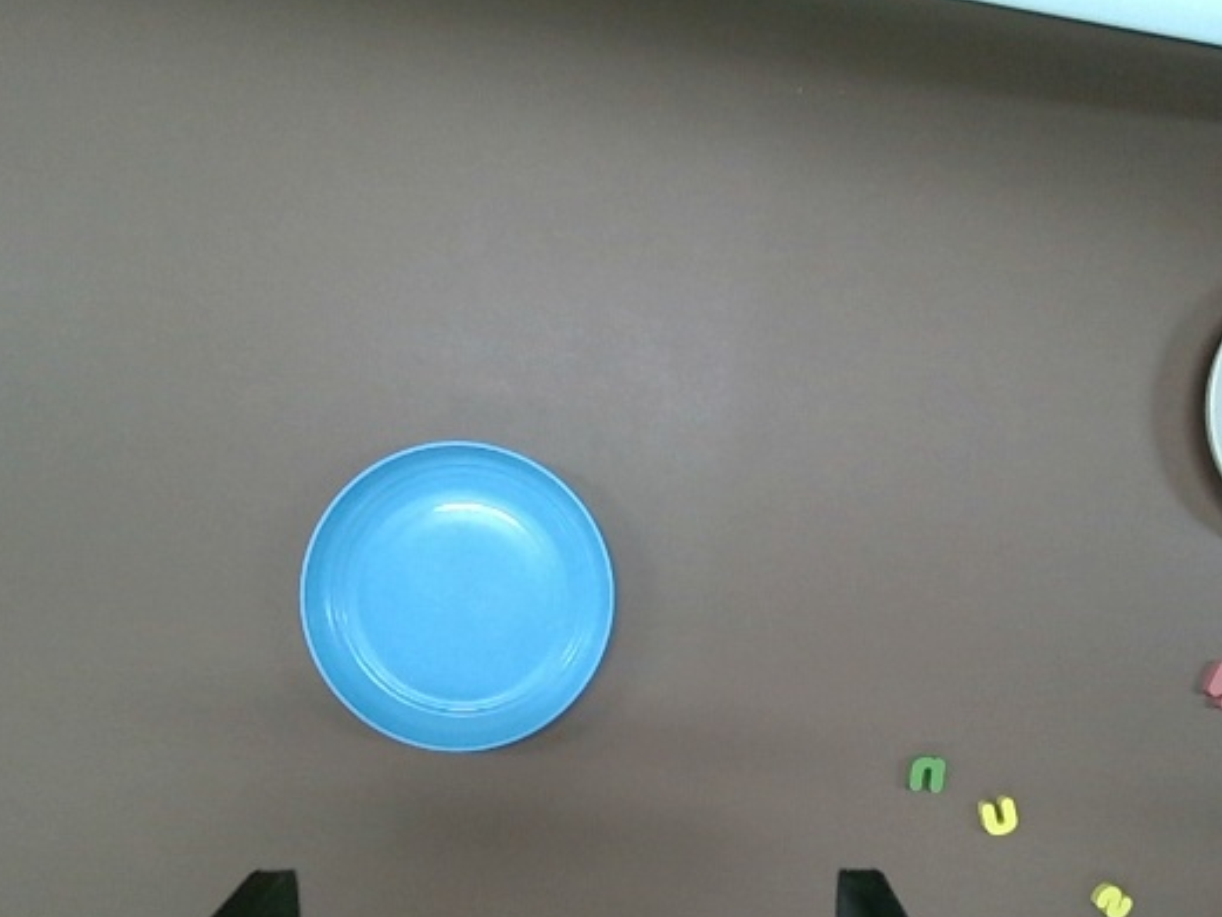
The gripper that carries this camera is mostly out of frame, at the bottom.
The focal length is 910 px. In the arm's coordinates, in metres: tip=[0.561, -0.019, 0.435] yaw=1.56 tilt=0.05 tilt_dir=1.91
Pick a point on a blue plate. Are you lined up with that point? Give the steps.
Blue plate: at (456, 596)
Going straight down, the gripper lands at: (582, 594)
Gap right in the picture ≈ -0.083 m
Gap up in the picture ≈ 0.001 m
Picture right, in the arm's axes = (cos(yaw), sin(yaw)) = (cos(1.56), sin(1.56)) = (0.011, 1.000)
Picture up, in the arm's axes = (-sin(yaw), cos(yaw)) = (-1.000, 0.011)
Move = gap right × picture right + gap up × picture up = -0.083 × (0.011, 1.000) + 0.001 × (-1.000, 0.011) = (-0.002, -0.083) m
Target = tip + move = (0.561, -0.019) + (-0.002, -0.083) = (0.559, -0.102) m
Distance to move = √((-0.002)² + (-0.083)²) = 0.083 m
Lined up (within 0.02 m)? 0.083 ≥ 0.02, so no
